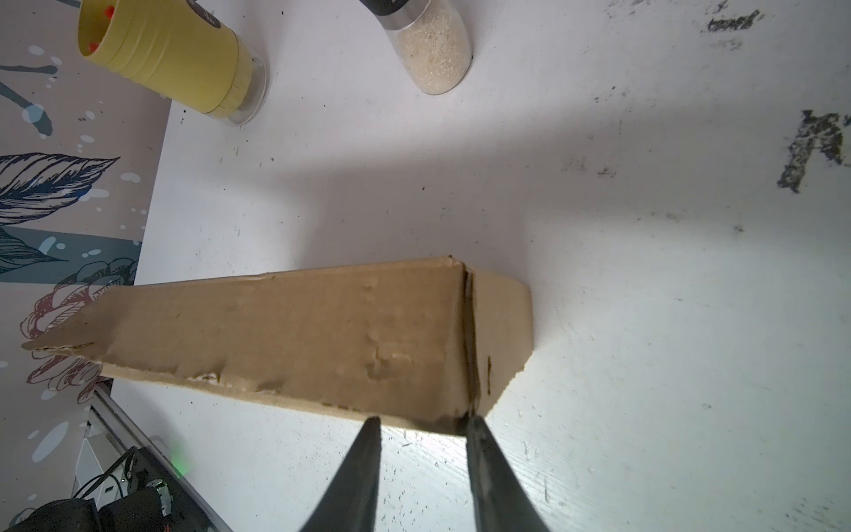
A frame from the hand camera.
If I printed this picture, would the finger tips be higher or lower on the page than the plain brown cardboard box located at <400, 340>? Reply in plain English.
In the picture, the finger tips appear lower than the plain brown cardboard box located at <400, 340>.
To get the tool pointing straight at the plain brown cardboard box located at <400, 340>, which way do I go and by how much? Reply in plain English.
0.006 m left and 0.026 m up should do it.
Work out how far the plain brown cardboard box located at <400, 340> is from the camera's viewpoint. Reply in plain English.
It's roughly 0.092 m from the lens.
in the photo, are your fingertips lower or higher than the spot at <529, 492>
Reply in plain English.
The fingertips are higher in the photo.
